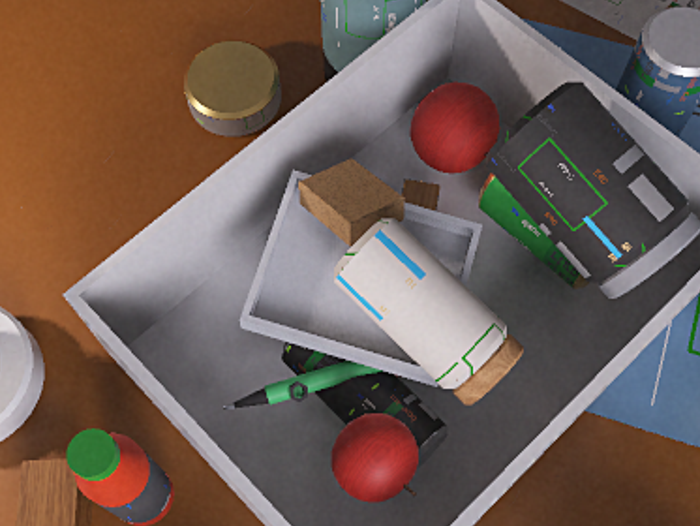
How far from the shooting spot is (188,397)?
68.5 cm

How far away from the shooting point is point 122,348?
22.79 inches

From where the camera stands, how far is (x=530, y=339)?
70.4cm

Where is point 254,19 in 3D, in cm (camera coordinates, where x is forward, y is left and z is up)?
(84.9, 9.2, 23.3)

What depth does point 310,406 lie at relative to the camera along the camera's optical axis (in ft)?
2.234

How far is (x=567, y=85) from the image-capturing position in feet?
1.965

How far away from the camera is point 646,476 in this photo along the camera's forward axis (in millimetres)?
660

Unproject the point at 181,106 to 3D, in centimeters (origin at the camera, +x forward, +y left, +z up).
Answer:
(80.8, 15.5, 14.4)

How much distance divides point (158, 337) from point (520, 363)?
0.294 metres

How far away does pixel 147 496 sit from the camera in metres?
0.587

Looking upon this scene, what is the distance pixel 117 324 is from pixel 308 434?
0.171 metres

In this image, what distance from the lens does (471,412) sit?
2.226 feet

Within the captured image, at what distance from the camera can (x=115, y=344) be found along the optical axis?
58.0 centimetres

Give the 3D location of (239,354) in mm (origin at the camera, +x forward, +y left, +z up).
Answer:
(700, 90, -74)
